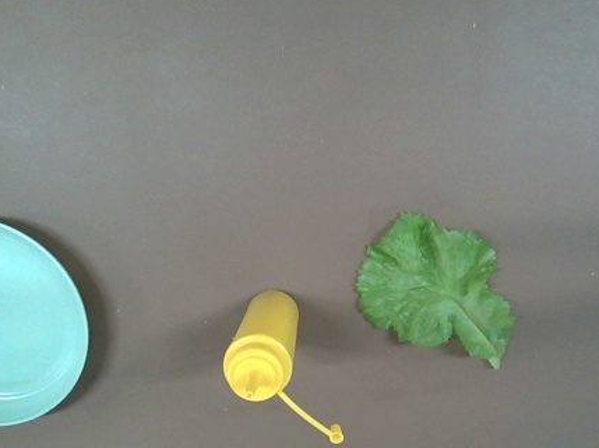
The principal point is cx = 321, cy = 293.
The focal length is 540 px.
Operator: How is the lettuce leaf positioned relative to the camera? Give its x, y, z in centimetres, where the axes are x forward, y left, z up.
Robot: 49.0, -9.1, 0.8
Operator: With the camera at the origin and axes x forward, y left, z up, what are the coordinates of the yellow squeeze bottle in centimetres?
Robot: 35.6, 4.2, -4.7
